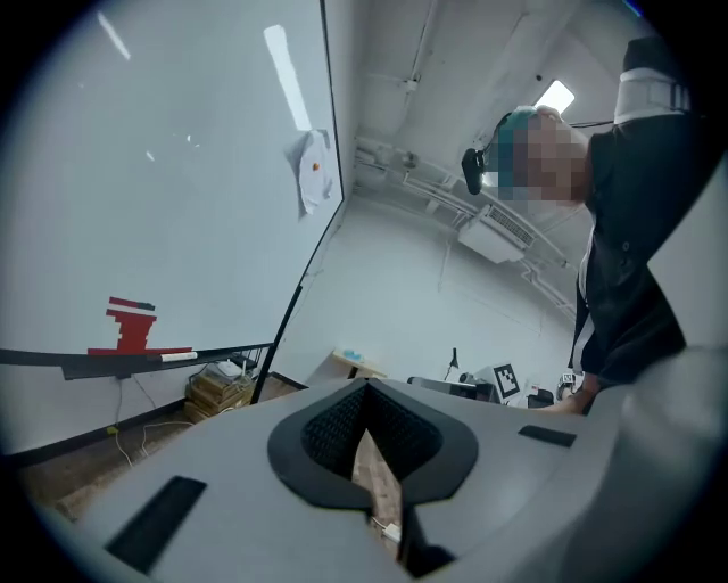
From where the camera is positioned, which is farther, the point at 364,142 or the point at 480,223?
the point at 480,223

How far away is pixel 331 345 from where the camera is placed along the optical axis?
7.163 feet

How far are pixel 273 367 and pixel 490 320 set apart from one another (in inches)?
132.75

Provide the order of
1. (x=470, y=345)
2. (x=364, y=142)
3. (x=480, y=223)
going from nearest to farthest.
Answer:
(x=364, y=142)
(x=480, y=223)
(x=470, y=345)

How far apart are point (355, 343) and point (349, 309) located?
0.460 meters

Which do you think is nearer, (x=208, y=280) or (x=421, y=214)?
(x=208, y=280)

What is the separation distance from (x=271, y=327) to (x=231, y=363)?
842mm

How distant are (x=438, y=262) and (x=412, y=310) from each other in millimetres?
883

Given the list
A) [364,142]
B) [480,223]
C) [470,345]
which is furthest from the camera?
[470,345]

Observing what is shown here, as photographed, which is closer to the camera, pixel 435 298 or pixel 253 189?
pixel 253 189

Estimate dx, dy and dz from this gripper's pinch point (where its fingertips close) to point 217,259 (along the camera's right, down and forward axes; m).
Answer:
(-0.348, -0.133, 0.218)

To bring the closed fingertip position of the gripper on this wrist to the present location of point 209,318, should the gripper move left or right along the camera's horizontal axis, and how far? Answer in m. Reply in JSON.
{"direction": "left", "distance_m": 0.402}

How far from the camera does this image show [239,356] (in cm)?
124.1

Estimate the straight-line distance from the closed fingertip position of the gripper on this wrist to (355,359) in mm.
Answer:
1833

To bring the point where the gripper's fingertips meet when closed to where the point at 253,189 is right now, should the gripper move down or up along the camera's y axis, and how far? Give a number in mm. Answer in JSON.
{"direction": "up", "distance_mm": 309}

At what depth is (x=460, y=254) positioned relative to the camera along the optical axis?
2.601 meters

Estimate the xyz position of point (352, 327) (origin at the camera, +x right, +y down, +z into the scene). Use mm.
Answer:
(-153, 452, 2248)

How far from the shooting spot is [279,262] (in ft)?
1.966

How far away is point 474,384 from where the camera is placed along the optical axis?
222mm

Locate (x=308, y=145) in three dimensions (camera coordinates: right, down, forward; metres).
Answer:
(-0.177, -0.479, 0.442)

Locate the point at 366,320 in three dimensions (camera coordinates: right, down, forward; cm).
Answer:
(4.3, 36.6, 228.5)

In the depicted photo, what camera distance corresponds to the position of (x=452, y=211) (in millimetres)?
2409

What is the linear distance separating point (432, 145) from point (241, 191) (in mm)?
2147

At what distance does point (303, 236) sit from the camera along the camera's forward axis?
69.3 centimetres

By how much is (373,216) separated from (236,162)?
2.512 metres

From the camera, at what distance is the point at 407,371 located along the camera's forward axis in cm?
221.4

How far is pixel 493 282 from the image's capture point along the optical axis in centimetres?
258.4
